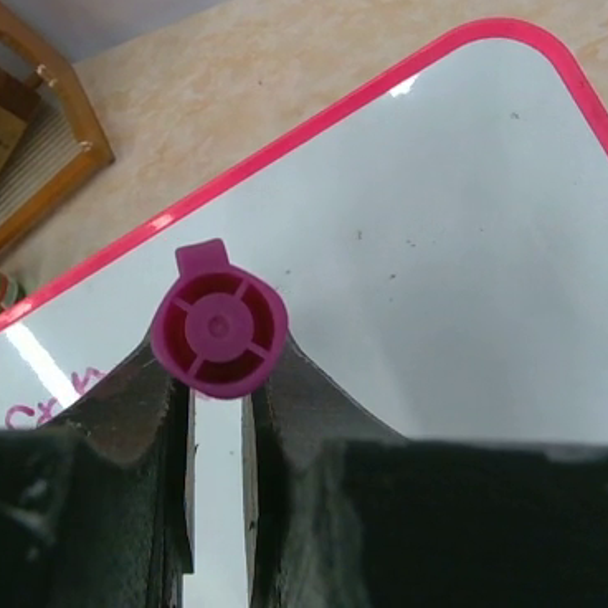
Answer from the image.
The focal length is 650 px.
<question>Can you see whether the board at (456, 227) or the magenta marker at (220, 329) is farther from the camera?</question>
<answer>the board</answer>
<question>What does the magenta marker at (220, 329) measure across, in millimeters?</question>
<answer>about 17mm</answer>
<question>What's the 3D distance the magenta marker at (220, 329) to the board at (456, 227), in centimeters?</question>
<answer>about 13.7cm</answer>
